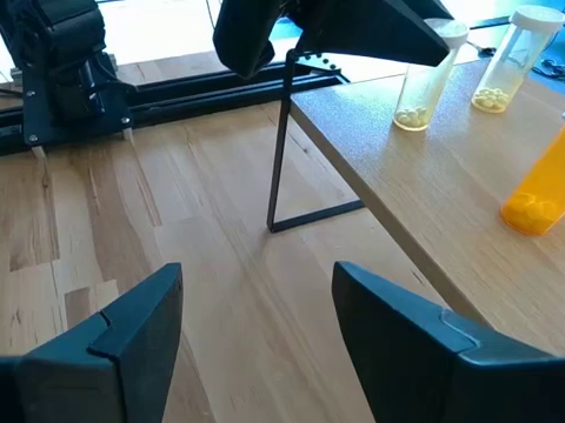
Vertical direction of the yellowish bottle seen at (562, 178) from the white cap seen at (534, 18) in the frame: down
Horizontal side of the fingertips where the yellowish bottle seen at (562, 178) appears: right
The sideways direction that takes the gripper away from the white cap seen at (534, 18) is left.
